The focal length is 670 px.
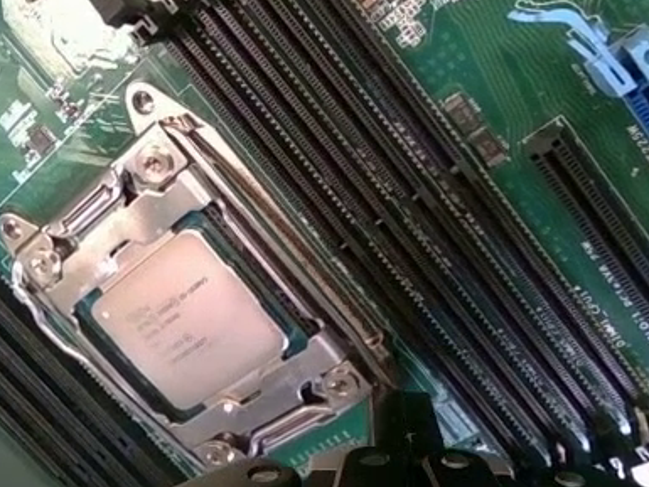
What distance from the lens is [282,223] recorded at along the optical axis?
0.155 m

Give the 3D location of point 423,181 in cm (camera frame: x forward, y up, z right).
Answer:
(14.0, 1.3, 2.1)

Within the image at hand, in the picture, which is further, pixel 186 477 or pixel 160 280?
pixel 186 477

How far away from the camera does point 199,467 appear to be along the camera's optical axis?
194mm

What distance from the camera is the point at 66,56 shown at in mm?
155

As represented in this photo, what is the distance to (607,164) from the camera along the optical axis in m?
0.133

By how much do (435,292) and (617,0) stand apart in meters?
0.070

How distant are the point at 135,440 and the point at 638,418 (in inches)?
5.36

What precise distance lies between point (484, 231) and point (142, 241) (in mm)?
81

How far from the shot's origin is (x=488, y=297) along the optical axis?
0.147m

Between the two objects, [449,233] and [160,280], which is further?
[160,280]

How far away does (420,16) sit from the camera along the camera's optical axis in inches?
5.16

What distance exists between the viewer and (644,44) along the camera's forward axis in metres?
0.108

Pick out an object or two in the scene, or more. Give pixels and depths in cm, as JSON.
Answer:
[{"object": "cpu", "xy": [177, 319], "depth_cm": 16.7}, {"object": "green board", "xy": [518, 41], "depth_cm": 12.8}]

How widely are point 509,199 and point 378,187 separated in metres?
0.029

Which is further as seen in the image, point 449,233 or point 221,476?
point 449,233

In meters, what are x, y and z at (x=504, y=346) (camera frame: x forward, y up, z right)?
(0.152, -0.024, 0.042)

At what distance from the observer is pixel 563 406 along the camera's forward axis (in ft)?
0.503
